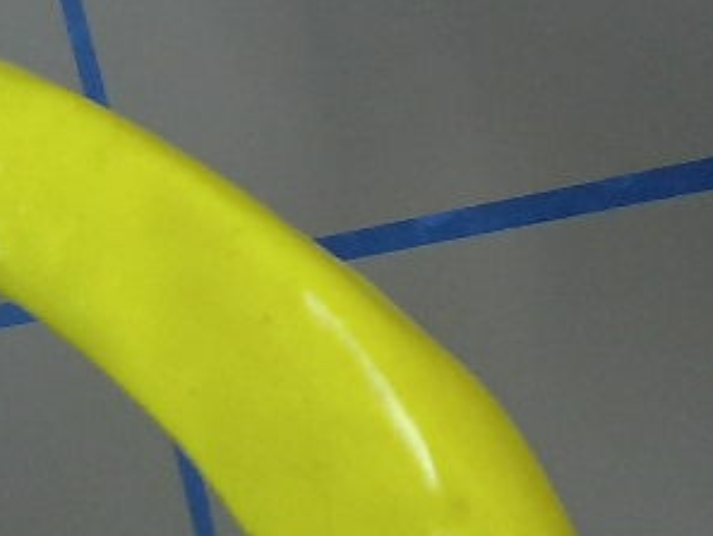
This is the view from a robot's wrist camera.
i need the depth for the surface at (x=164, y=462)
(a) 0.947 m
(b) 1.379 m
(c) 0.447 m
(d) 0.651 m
c
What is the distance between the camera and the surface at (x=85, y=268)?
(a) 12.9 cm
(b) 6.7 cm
a
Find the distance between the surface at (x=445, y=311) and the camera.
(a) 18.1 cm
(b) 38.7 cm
b
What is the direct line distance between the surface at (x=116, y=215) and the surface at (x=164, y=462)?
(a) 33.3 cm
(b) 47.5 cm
a
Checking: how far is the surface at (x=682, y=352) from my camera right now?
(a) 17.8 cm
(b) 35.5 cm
b
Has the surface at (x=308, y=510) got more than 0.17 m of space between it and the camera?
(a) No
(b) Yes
a
